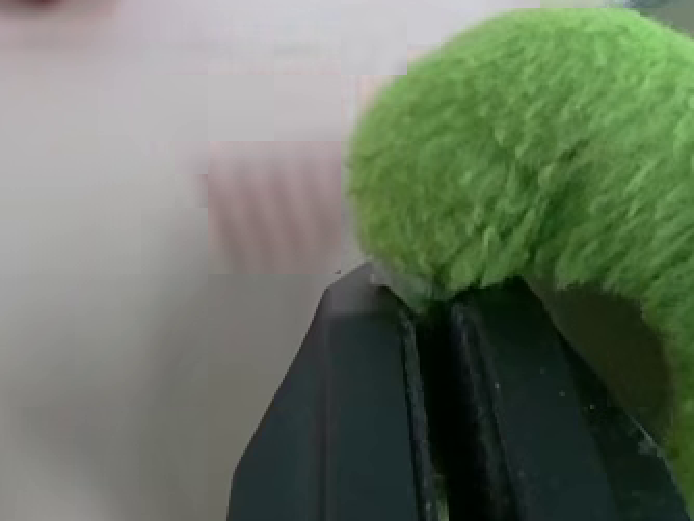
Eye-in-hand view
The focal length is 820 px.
Can you tell how far the spot at (219,285) is from the camera?
a) 0.075 m
b) 0.207 m
c) 0.046 m
d) 0.125 m
b
Can you tell how far the spot at (497,81) is from the camera?
a) 0.135 m
b) 0.080 m
c) 0.229 m
b
Can you tell how far the spot at (150,144) is from the camera?
a) 0.147 m
b) 0.234 m
b
Can you tell how far the spot at (688,123) is from the camera?
a) 0.036 m
b) 0.077 m
b
Can you tell how far the spot at (306,189) is from the camera?
a) 1.026 m
b) 0.515 m
c) 0.258 m
c
